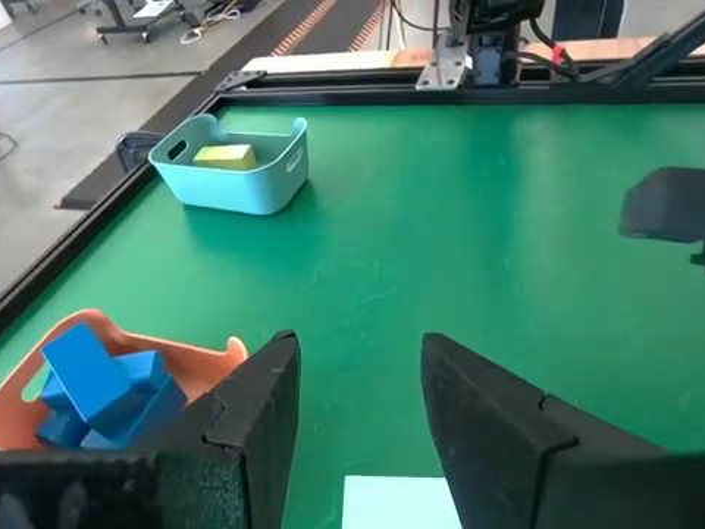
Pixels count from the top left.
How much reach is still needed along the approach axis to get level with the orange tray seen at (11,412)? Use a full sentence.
Along the tool axis, the orange tray seen at (11,412) sits beyond the tool tip by 150 mm.
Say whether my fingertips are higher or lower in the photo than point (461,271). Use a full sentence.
In the photo, the fingertips appear lower than point (461,271).
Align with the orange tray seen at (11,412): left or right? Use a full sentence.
Compared with the jaws, the orange tray seen at (11,412) is off to the left.
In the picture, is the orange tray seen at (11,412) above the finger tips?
No.
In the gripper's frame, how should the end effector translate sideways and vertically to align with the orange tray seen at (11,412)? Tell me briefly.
Move 204 mm left and 130 mm down.
